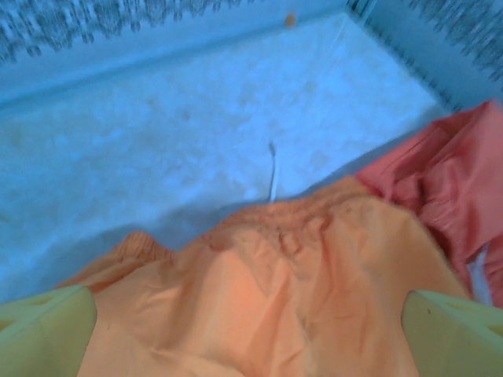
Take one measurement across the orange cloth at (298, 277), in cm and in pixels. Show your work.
Actual size ≈ 34.2 cm
Edge pixels: (75, 277), (454, 277)
Apparent size = 454 - 75 = 379 px
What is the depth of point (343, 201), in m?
0.331
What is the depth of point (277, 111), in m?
0.416
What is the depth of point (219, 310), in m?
0.217
